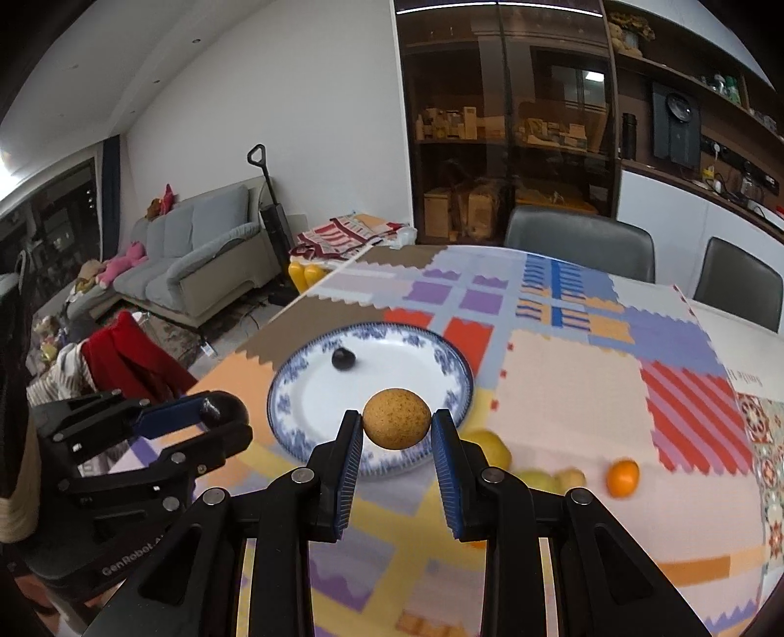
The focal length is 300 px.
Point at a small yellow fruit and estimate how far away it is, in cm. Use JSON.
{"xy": [496, 454], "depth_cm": 19.9}
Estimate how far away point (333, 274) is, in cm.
57.8
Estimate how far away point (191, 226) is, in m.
2.070
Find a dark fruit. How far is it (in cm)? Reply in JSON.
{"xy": [344, 359], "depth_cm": 33.7}
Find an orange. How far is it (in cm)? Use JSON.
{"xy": [624, 472], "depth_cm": 17.7}
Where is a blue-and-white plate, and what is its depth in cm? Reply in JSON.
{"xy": [308, 399], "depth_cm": 31.4}
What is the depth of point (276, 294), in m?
2.026
